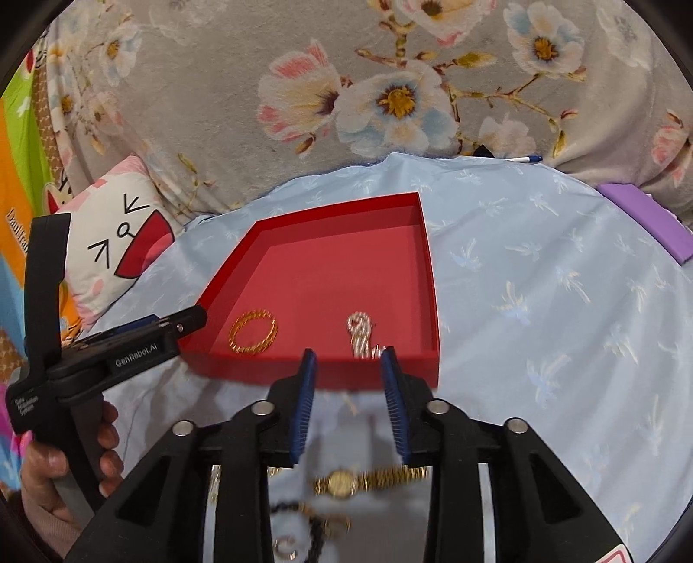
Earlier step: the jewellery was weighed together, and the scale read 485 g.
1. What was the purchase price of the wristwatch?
The photo cannot show this.
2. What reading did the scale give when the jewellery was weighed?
485 g
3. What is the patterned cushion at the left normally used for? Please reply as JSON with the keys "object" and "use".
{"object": "cushion", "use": "providing comfort and support when sitting or lying down"}
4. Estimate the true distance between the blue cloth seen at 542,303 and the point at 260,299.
Approx. 30.9cm.
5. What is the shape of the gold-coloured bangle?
The gold-coloured bangle is round, like a ring.
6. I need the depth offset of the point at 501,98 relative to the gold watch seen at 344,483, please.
Approx. 18.4cm.
